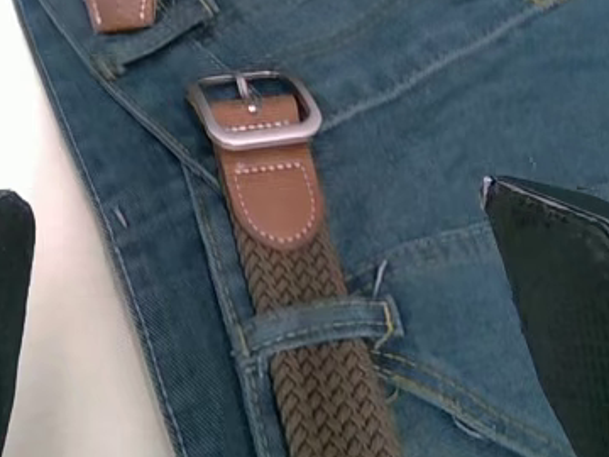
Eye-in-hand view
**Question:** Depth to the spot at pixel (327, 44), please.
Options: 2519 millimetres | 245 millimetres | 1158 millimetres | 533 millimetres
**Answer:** 245 millimetres

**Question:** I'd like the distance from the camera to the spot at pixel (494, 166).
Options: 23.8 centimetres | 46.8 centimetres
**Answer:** 23.8 centimetres

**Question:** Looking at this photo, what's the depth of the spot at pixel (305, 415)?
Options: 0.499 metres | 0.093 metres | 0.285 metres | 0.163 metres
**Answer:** 0.163 metres

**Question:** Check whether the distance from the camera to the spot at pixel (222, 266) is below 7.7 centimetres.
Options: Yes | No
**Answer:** No

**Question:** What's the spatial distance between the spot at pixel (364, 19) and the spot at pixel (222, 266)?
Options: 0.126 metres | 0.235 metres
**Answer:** 0.126 metres

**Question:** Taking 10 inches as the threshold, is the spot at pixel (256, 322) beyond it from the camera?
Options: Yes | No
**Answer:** No

